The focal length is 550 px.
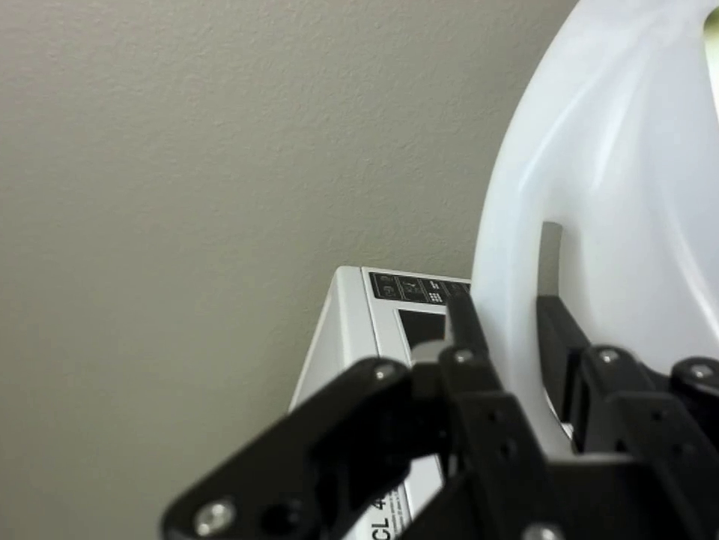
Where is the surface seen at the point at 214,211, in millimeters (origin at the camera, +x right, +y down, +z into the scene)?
(-227, -93, 890)

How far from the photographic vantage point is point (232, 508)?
0.084 metres

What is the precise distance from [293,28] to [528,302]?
2.423ft

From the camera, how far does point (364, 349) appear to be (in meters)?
0.599

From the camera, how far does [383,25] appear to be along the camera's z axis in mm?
790

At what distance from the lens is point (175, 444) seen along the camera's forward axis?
3.566ft

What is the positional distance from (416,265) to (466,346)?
0.825 meters

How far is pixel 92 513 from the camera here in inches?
45.23

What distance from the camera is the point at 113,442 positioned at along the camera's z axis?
1.077 m

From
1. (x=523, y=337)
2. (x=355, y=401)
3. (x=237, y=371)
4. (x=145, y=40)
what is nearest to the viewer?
(x=355, y=401)

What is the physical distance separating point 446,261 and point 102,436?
28.27 inches

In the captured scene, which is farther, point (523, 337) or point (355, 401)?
point (523, 337)

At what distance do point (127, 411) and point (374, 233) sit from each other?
0.565 metres

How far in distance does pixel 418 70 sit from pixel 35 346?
2.561 feet

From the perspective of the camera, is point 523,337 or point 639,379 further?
point 523,337

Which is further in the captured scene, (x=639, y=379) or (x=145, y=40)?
(x=145, y=40)

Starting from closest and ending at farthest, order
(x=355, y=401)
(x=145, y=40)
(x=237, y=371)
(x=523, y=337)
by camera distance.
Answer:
(x=355, y=401), (x=523, y=337), (x=145, y=40), (x=237, y=371)

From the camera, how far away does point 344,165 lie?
2.854ft

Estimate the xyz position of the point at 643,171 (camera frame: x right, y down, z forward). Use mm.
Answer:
(86, -30, 160)

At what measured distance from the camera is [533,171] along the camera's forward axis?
15.7 centimetres

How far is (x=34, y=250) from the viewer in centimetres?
90.7

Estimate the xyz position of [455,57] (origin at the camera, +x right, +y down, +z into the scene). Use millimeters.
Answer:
(144, -317, 812)

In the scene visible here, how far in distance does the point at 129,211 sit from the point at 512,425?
0.887 m
